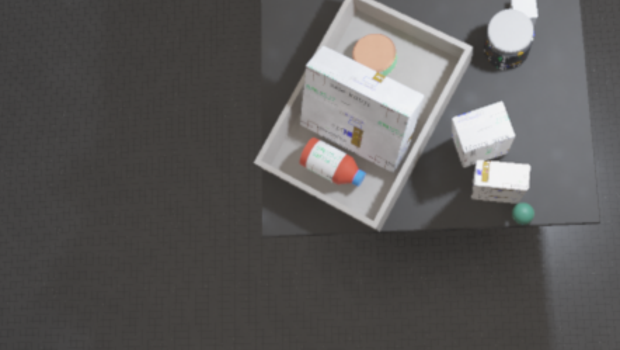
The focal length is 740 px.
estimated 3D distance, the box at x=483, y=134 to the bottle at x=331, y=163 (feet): 1.0
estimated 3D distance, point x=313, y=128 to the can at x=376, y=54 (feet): 0.6
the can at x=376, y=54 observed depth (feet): 4.6
